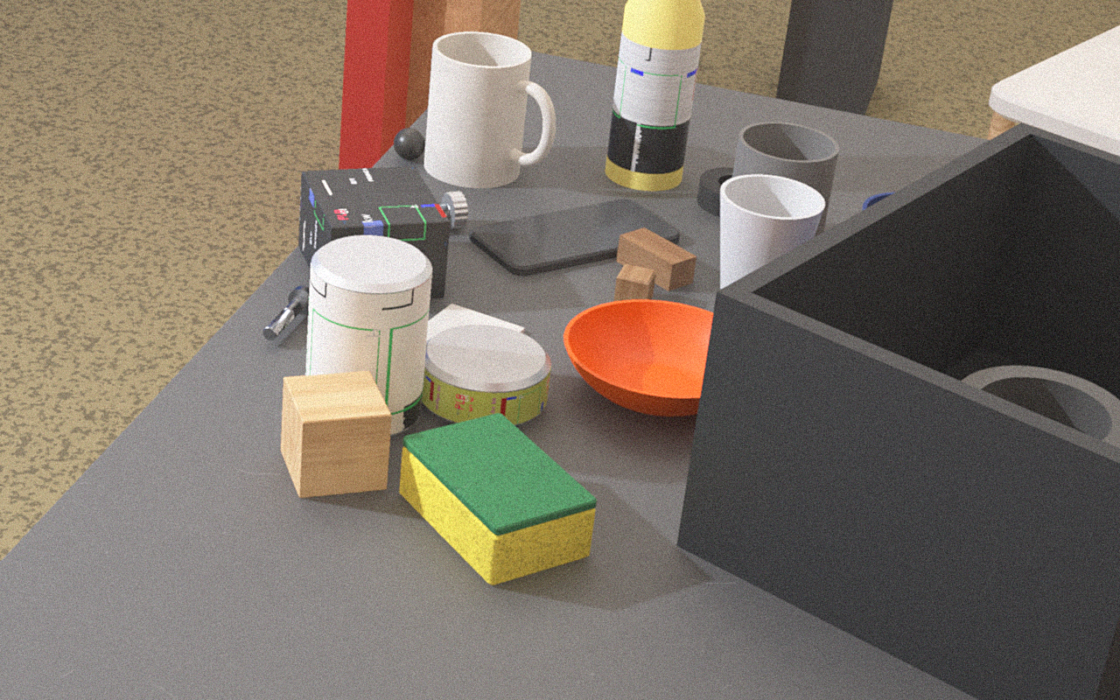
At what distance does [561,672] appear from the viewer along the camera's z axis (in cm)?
105.8

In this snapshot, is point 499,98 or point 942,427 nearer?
point 942,427

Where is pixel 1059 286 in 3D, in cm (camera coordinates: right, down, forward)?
(34.6, -4.4, 137.5)

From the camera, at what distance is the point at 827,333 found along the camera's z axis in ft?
3.482

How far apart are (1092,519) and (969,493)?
68 millimetres

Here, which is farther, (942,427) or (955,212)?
(955,212)

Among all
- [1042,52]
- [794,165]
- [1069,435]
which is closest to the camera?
[1069,435]

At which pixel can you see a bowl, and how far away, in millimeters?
(642, 353), 1363 millimeters

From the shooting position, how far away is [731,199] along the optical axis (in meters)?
1.458

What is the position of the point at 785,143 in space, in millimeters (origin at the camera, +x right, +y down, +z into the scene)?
(176, -161, 1553)

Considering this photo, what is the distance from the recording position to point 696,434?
1.136 m

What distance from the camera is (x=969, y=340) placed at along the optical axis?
4.610 feet

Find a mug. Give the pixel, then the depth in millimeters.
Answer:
[482, 110], 1558 millimeters

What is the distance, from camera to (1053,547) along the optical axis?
1.013 meters

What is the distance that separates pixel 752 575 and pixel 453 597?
174 mm

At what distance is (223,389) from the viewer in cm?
127.7

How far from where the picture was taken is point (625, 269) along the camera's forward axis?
4.708ft

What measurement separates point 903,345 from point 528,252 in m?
0.311

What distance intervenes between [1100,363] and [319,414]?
0.558 m
